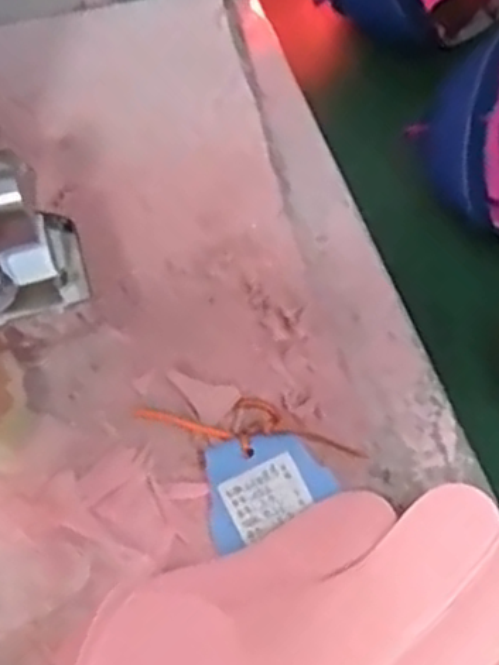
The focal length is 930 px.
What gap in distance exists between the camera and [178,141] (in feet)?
2.516

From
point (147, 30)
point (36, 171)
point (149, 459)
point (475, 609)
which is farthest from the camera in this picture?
point (147, 30)

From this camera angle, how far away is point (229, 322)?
669mm

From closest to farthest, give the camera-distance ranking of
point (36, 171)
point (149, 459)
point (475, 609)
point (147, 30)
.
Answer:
point (475, 609)
point (149, 459)
point (36, 171)
point (147, 30)

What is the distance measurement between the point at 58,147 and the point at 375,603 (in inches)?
17.70

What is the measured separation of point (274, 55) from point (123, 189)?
182 mm

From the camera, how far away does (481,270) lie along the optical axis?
73.0 centimetres

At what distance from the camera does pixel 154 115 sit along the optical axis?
0.781m

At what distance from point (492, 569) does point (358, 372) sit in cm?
18.6

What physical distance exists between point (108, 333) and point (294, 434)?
6.05 inches

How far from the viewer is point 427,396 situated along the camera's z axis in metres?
0.658

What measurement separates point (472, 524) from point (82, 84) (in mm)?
491

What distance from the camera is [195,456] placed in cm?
61.9

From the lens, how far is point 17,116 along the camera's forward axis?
30.33 inches

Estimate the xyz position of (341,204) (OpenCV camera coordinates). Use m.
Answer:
(0.071, -0.097, 0.739)

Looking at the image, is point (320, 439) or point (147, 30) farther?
point (147, 30)

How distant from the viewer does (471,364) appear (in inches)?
27.23

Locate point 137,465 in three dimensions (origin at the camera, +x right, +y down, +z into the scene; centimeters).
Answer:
(-7.5, 9.0, 61.9)

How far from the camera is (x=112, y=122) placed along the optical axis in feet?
2.559

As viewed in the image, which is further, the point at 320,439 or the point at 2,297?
the point at 320,439

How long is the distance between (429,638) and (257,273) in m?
0.298

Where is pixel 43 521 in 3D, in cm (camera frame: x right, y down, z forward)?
(-13.5, 12.4, 59.5)

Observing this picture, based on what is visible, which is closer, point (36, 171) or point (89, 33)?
point (36, 171)
